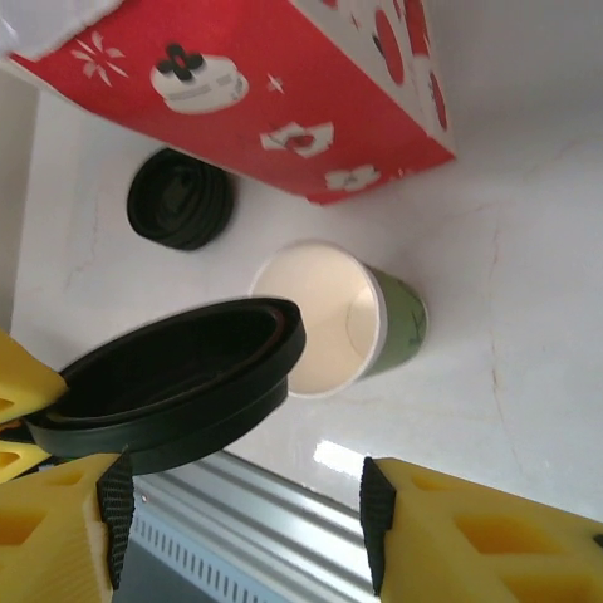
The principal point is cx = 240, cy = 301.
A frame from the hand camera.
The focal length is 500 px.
[request] I'm trying to figure out where the cup is compared to the tips of the gripper fingers. Can you give me x, y, z in centimetres? The axes follow the camera: x right, y down, z forward.
[reply] (7.7, -1.9, 27.9)
[request] Using the camera's axis convention (x right, y down, z forward), give the vector in centimetres that goes from the gripper's fingertips to the black lid.
[reply] (-2.7, -0.4, 9.7)
